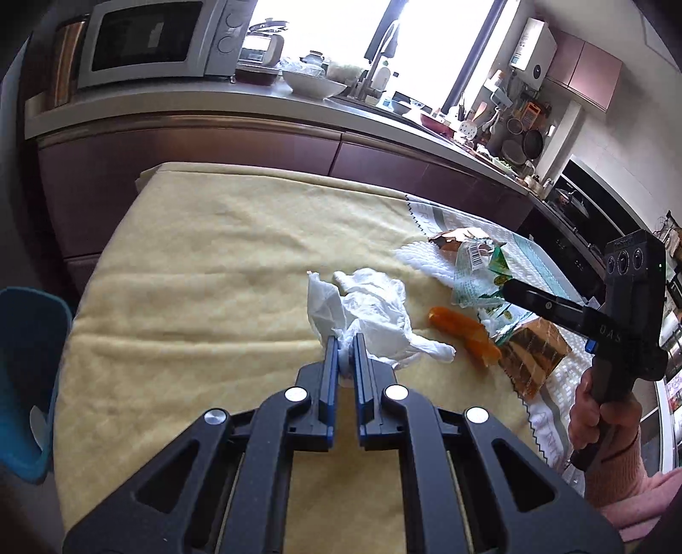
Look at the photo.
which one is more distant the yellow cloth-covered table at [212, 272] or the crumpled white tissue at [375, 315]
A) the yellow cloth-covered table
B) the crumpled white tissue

A) the yellow cloth-covered table

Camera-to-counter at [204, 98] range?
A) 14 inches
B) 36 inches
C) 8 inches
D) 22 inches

A) 14 inches

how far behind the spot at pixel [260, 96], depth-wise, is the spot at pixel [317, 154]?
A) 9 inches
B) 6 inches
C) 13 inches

B) 6 inches

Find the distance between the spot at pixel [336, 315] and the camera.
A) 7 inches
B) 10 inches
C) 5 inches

C) 5 inches

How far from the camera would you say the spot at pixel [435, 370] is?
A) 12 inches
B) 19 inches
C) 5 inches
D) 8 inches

D) 8 inches

